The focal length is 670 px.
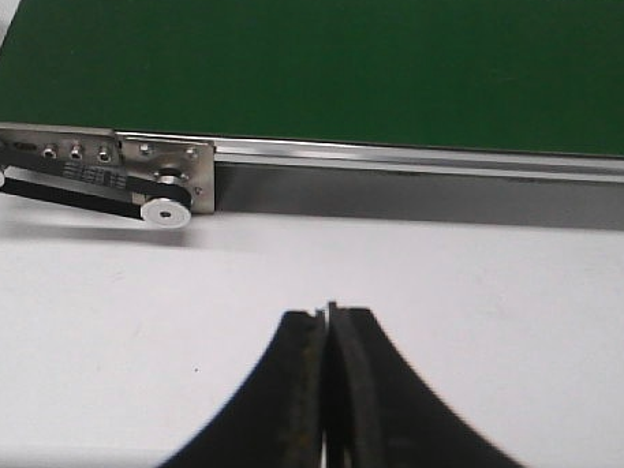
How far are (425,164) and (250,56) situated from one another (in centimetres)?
12.4

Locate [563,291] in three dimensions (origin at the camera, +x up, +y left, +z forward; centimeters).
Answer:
(-3.5, -15.3, 40.9)

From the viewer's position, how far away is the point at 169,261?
40.0 centimetres

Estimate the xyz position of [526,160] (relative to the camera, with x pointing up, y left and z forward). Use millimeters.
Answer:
(42, -121, 377)

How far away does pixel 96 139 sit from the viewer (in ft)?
1.181

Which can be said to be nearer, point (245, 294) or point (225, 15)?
point (245, 294)

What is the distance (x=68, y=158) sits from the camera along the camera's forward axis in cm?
36.8

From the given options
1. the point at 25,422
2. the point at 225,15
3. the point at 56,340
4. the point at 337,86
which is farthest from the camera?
the point at 225,15

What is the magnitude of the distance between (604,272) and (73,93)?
334 mm

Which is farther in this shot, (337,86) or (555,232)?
(555,232)

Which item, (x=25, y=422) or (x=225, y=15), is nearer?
(x=25, y=422)

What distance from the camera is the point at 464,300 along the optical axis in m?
0.401

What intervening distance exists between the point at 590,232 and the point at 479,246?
7.6 centimetres

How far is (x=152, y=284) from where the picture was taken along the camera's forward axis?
391 millimetres

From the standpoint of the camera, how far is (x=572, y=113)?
0.394 meters

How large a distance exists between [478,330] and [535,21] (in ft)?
0.689

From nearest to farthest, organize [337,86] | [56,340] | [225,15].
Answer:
1. [56,340]
2. [337,86]
3. [225,15]

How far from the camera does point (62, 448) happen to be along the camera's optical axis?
1.112ft

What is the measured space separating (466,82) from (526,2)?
96 mm

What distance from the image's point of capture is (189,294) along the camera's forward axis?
0.389 metres

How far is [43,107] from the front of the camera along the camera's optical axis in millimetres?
366

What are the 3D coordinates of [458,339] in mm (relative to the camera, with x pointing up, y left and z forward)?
(-60, -84, 387)

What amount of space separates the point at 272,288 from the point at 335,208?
2.80 inches
